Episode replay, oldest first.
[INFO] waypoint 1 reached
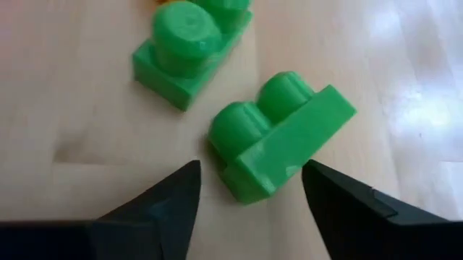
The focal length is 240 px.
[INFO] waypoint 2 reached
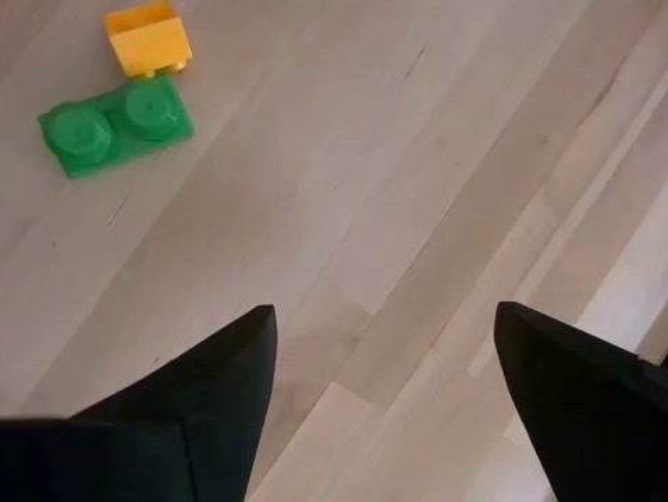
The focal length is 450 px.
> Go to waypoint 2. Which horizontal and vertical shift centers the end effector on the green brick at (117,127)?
The move is 11.0 cm left and 3.6 cm up.
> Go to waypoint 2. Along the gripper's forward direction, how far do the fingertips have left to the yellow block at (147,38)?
It's 12.6 cm.
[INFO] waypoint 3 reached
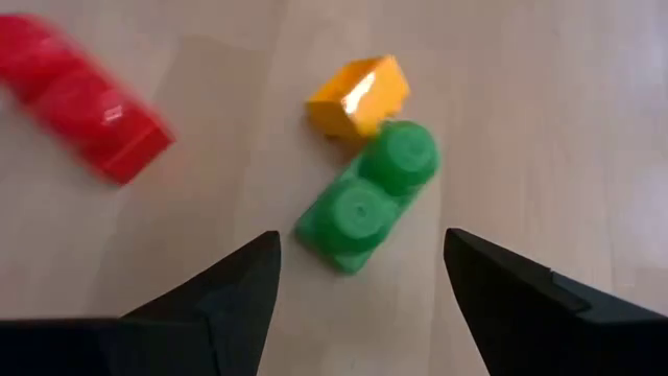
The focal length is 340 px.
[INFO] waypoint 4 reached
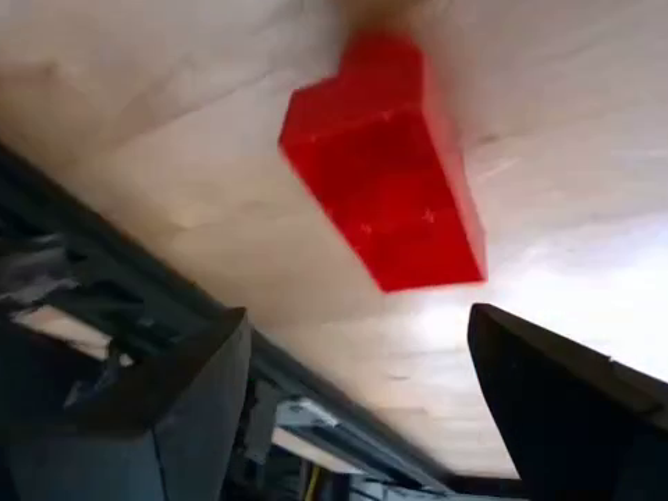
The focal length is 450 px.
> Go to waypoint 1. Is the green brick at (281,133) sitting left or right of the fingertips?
Looks like right.
